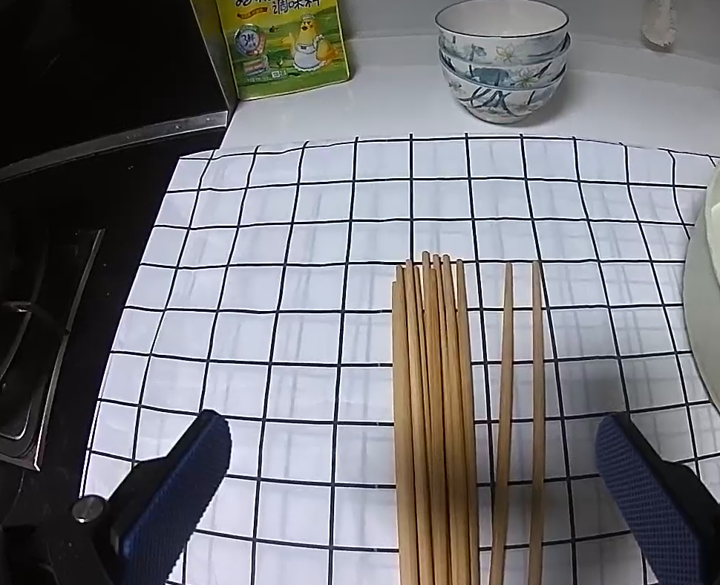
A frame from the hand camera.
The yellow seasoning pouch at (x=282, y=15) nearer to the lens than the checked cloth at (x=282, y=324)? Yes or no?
no
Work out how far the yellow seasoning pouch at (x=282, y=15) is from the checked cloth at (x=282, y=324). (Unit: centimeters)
~32.4 cm
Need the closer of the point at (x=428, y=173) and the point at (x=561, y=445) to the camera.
the point at (x=561, y=445)
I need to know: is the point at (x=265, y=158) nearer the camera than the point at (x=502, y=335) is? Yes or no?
no
